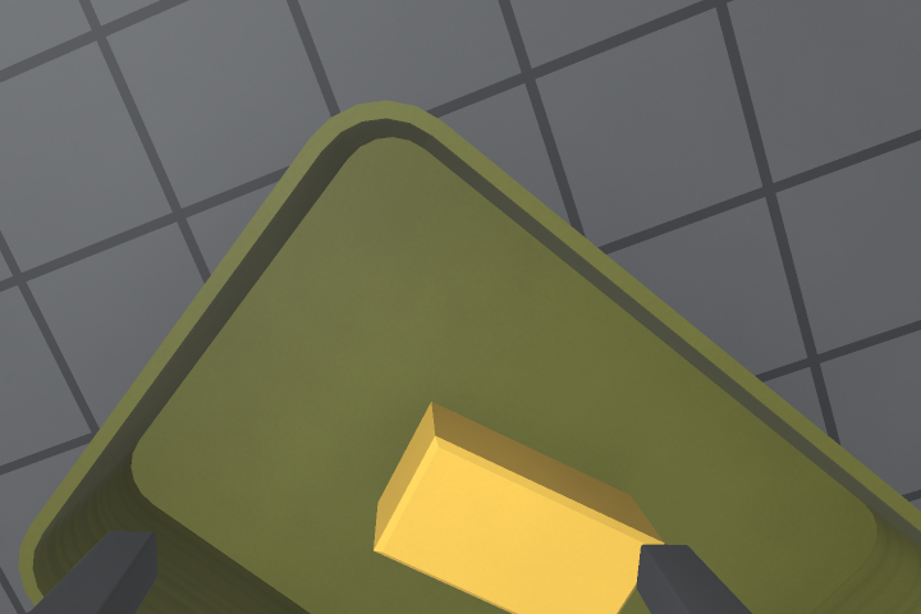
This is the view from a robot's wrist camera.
Going by the hand-eye camera, the hand must shift toward the spot at (x=809, y=186) up.
Going by the hand-eye camera, the hand must shift toward the tray located at (x=475, y=344) up.
Laterally, the tray located at (x=475, y=344) lies away from the gripper tips by 1.8 centimeters to the right.
Centering the tool tip on the block located at (x=509, y=522) calls for a sideways translation of 2.4 centimeters to the right.
In this image, the depth of the tray located at (x=475, y=344) is roughly 14.6 centimeters.
